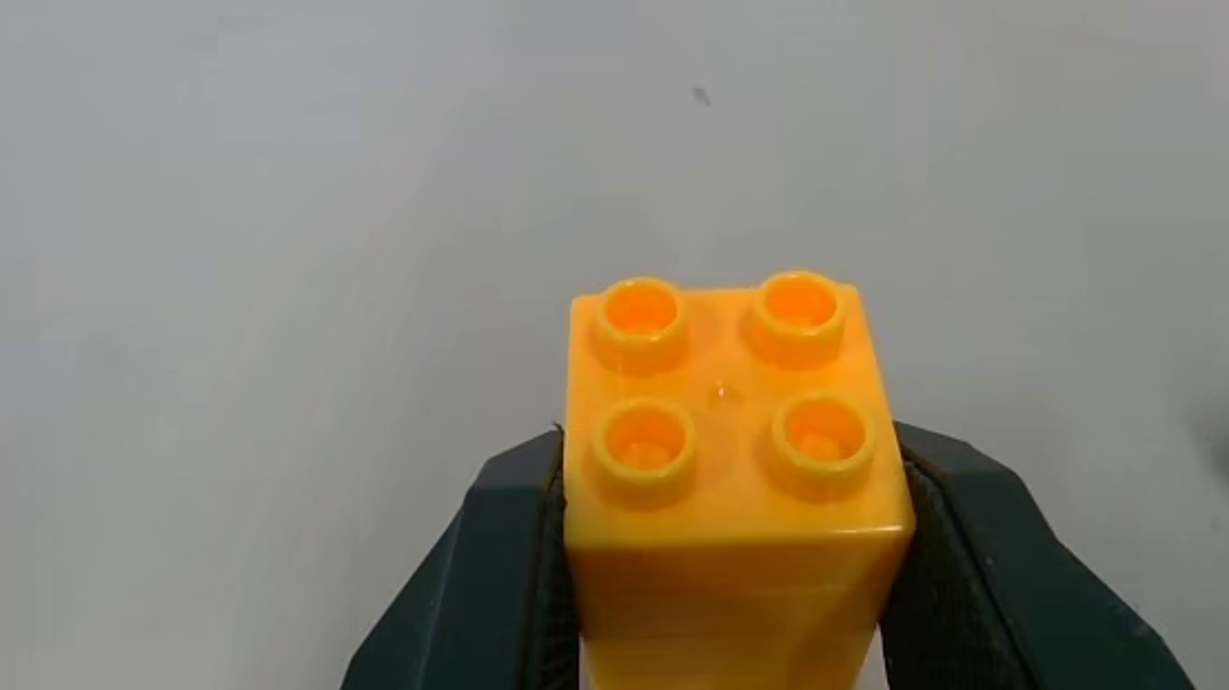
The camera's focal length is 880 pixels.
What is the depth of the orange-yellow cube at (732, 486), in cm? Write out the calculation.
Actual span ~ 3.1 cm
Edge pixels: (567, 492), (904, 481)
Apparent span = sqrt((904 - 567)**2 + (492 - 481)**2) = 337 px
Distance = focal length * actual span / apparent span = 880 * 3.1 / 337 = 8.1 cm
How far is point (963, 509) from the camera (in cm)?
7.2
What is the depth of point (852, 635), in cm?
9.2
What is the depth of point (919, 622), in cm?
7.8
